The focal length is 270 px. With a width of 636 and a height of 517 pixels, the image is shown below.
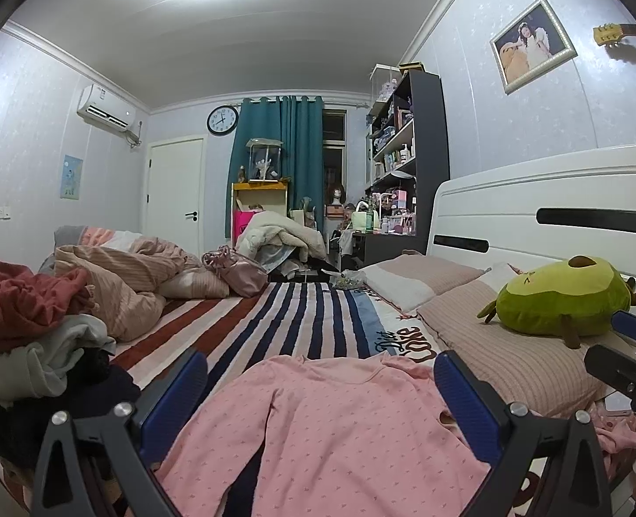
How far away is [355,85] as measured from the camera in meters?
2.83

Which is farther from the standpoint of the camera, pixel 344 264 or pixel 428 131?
pixel 344 264

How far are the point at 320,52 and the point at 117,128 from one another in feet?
8.00

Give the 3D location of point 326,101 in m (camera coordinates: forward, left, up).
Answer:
(3.043, -0.106, 2.018)

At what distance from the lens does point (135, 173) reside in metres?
2.83

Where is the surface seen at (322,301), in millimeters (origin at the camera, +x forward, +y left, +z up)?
(1146, -20, -184)

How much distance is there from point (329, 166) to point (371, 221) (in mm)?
1790

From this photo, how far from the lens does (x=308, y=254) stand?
2112mm

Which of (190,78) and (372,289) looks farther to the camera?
(190,78)

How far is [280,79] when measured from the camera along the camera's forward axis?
270.6 cm

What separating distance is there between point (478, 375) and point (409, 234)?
139.4cm

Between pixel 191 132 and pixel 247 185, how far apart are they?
122.9cm

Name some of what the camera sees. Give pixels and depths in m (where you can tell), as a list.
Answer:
- white headboard (542,205): 0.679 m
- striped blanket (287,323): 0.876 m
- crumpled duvet (116,275): 0.610 m
- green avocado plush (564,297)

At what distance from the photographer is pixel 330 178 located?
3.22 meters

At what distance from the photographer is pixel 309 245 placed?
2.08 meters

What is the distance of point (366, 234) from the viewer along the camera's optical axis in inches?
65.07

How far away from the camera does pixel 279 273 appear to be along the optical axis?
202.2 cm

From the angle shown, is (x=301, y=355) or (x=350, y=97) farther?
(x=350, y=97)
